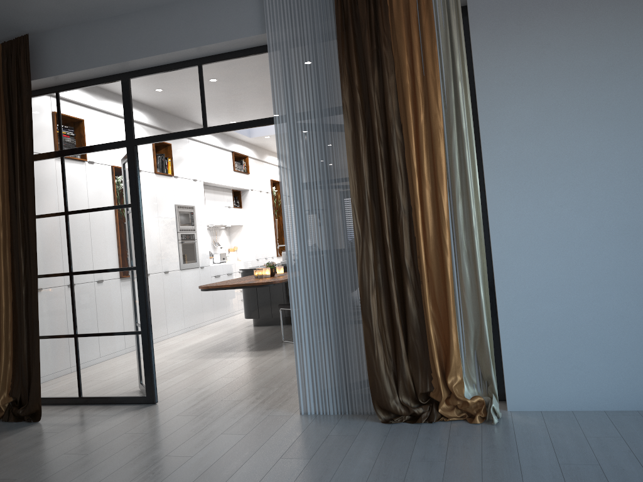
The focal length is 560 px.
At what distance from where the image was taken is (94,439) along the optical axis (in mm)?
3717

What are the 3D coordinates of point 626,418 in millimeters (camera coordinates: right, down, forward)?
(1762, 1111, 3211)

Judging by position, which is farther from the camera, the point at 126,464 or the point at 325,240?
the point at 325,240

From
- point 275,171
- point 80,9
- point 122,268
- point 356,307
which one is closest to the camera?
point 356,307

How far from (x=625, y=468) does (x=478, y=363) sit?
3.49 ft

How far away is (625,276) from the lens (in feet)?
11.0

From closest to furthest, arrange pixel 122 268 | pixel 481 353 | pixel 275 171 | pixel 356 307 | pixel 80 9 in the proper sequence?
pixel 481 353, pixel 356 307, pixel 80 9, pixel 122 268, pixel 275 171

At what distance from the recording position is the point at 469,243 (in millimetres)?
3524

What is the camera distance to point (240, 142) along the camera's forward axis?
11.0 meters

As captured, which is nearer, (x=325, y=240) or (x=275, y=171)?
(x=325, y=240)

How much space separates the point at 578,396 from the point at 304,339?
5.81ft

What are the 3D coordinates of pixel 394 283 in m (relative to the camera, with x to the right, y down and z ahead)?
(0.46, 0.37, 3.56)

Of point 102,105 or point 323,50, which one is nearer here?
point 323,50

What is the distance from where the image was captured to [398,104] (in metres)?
3.66

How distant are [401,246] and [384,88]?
3.41ft

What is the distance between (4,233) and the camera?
177 inches

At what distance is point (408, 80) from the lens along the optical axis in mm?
3604

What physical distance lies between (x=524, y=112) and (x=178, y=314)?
6228mm

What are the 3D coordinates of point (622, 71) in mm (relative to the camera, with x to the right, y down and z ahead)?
(1820, -938, 3364)

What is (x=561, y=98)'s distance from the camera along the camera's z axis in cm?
346

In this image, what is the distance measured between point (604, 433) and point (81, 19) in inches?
180

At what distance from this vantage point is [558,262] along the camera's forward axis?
3.46m

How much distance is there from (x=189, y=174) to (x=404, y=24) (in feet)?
19.7
